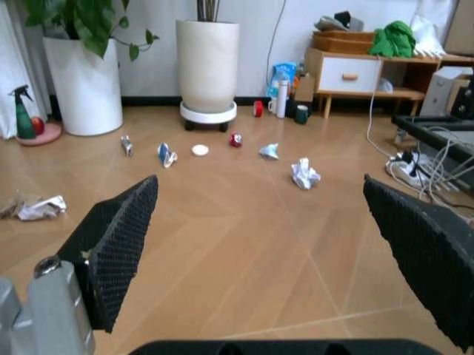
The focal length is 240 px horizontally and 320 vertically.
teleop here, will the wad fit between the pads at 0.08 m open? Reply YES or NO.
NO.
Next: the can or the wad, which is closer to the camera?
The wad.
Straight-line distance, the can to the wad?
0.44 m.
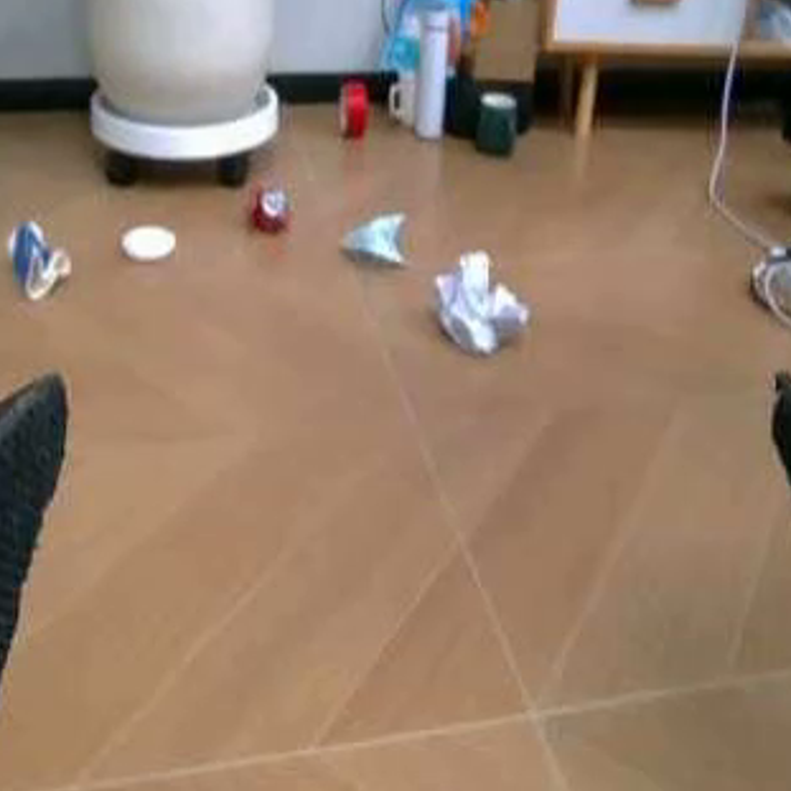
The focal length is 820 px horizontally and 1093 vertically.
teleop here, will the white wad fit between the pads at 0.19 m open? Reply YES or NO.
YES.
